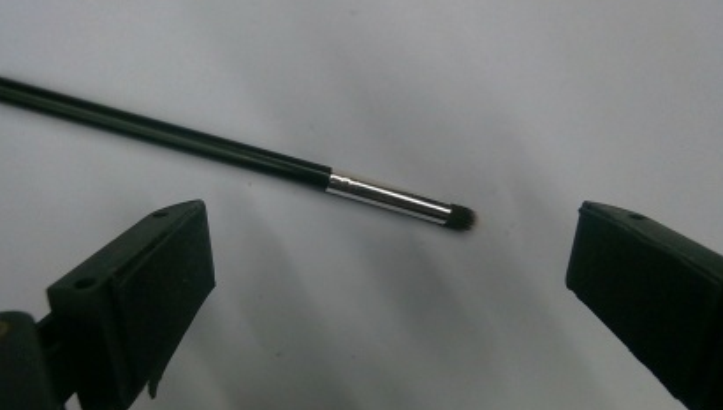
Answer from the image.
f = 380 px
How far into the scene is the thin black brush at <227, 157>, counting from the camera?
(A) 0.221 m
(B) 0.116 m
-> (B) 0.116 m
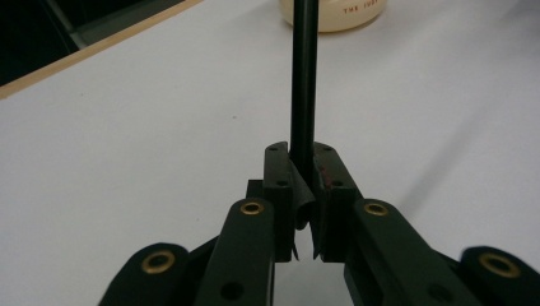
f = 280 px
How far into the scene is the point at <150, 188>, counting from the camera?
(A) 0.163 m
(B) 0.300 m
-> (A) 0.163 m
